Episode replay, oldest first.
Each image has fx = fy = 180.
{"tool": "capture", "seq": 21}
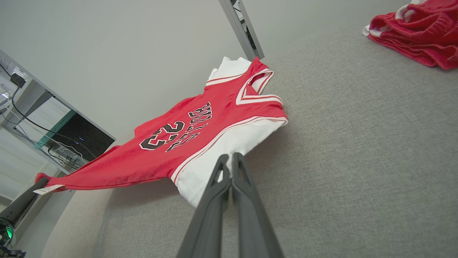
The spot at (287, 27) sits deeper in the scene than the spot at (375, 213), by 500 mm.
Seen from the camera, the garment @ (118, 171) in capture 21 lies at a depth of 288 mm.
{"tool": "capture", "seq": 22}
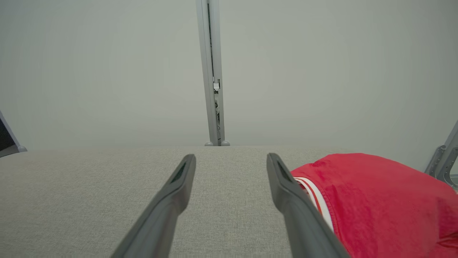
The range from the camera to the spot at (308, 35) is 595 mm.
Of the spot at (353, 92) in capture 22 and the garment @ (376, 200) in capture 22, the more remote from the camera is the spot at (353, 92) in capture 22.
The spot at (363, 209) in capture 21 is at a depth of 153 mm.
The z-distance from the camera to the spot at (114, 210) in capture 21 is 346 mm.
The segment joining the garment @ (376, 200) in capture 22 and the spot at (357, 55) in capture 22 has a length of 619 mm.
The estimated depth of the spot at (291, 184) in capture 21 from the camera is 197 mm.
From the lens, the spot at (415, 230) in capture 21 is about 128 mm away.
